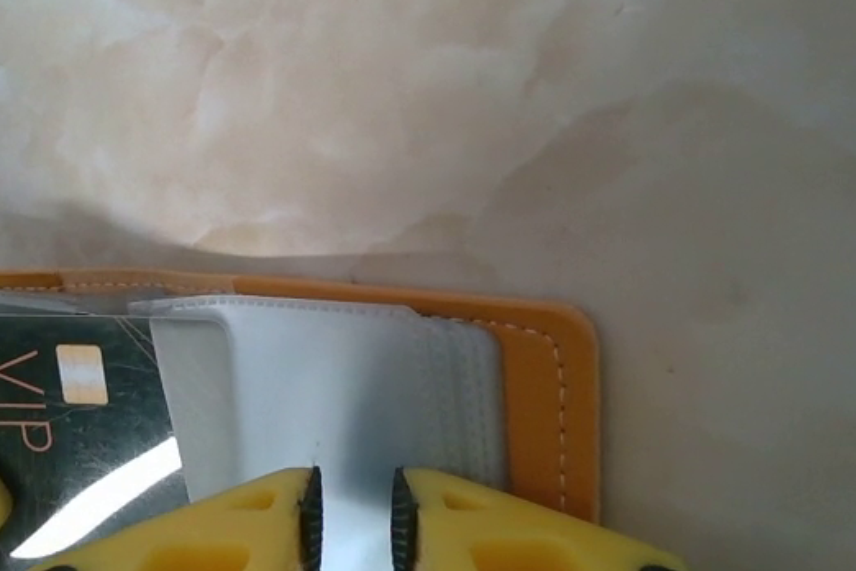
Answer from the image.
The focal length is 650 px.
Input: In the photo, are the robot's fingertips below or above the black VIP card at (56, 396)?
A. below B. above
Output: A. below
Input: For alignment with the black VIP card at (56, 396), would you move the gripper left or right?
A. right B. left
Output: B. left
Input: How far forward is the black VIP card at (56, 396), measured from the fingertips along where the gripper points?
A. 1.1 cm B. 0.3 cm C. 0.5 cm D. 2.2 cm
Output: D. 2.2 cm
